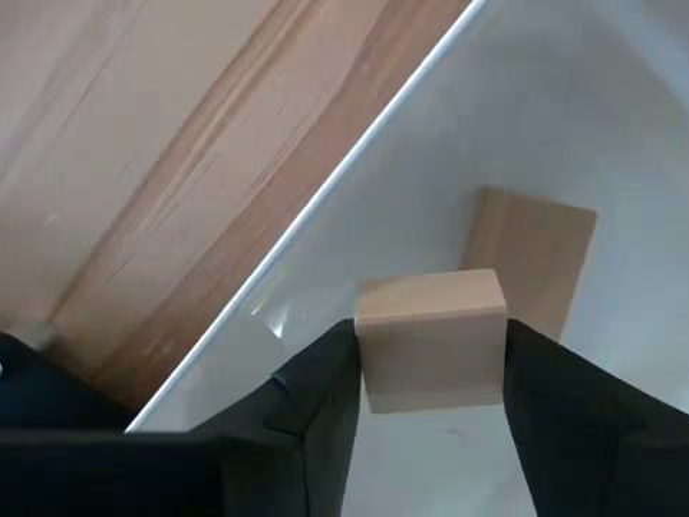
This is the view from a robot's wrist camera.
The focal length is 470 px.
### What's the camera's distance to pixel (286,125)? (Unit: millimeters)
158 mm

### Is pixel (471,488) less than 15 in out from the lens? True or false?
true

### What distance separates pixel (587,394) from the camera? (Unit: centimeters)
6.7 cm

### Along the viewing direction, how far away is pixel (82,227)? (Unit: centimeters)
16.7 cm

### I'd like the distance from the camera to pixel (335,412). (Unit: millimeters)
73 mm

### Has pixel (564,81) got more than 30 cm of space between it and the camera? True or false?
false

